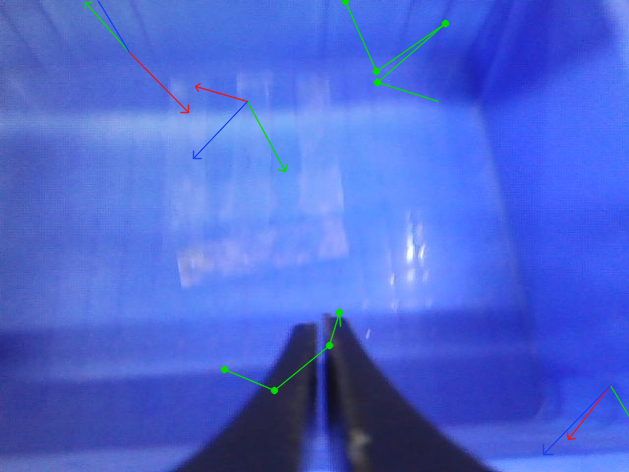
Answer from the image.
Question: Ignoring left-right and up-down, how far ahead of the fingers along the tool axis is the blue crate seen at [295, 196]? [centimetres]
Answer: 24.7 centimetres more.

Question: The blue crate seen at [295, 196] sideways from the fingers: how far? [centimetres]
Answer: Roughly 1.4 centimetres to the left for the blue crate seen at [295, 196].

